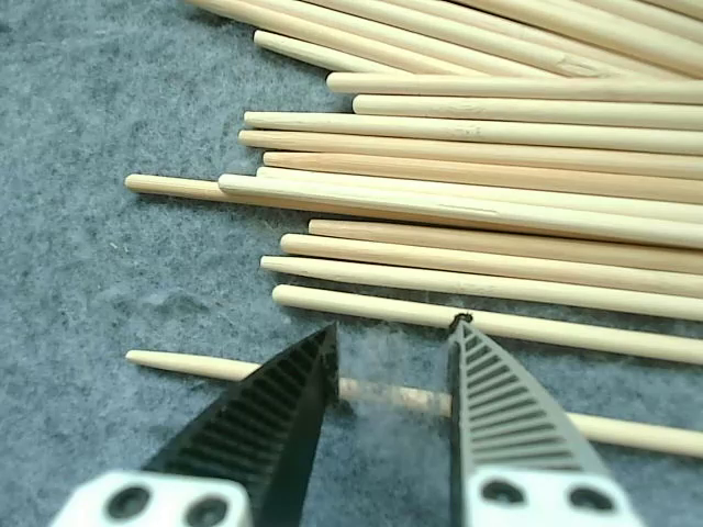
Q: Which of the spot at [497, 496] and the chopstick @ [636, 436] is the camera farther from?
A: Farther: the chopstick @ [636, 436]
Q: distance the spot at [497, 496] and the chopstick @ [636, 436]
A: I'd say 2.7 in.
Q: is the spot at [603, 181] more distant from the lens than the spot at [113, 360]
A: no
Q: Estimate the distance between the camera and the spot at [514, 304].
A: It's roughly 5.2 in from the lens.
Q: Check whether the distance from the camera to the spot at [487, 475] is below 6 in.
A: yes
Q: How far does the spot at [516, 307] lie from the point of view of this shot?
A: Its depth is about 5.2 in.
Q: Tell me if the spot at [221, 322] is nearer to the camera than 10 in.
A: yes
